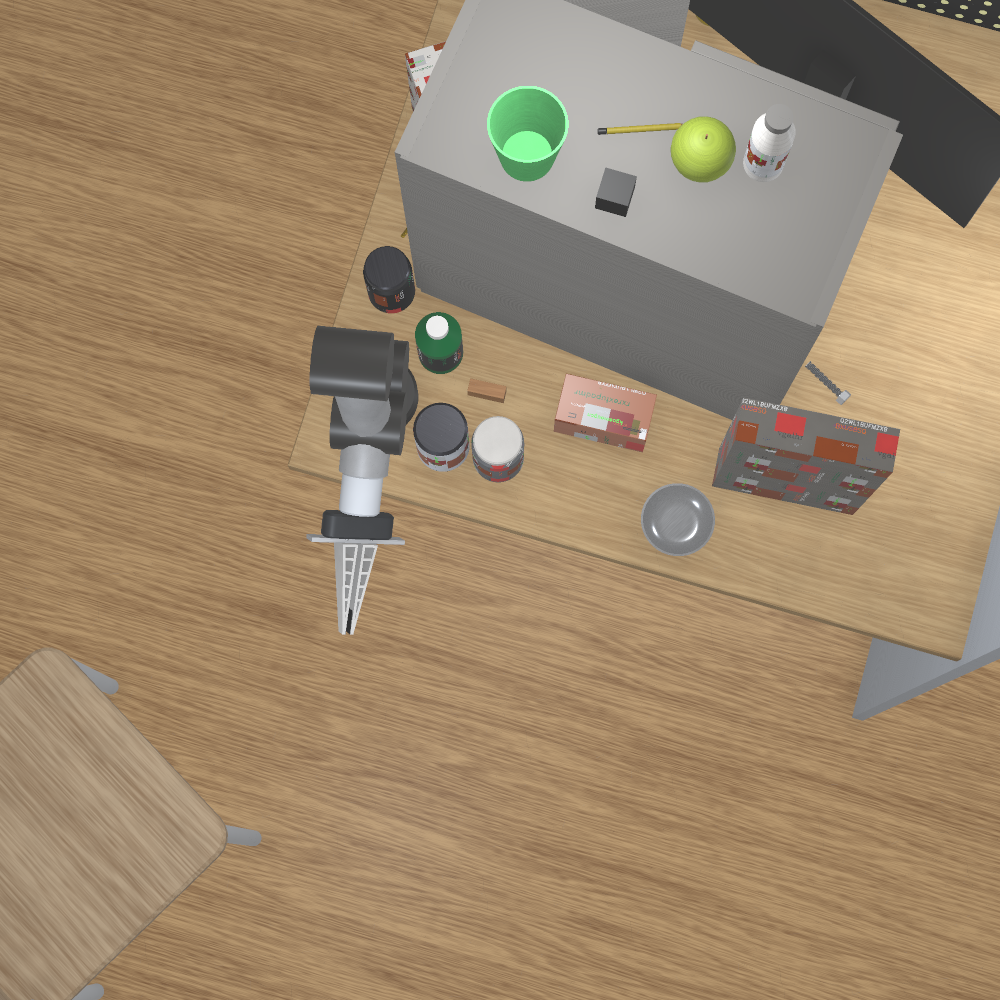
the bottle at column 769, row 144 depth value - 2.1 m
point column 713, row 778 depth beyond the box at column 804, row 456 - 1.0 m
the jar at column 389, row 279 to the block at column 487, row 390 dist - 0.2 m
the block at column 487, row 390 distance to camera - 2.7 m
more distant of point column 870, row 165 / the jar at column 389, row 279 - The jar at column 389, row 279
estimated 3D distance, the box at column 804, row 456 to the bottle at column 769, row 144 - 0.5 m
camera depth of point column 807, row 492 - 2.6 m
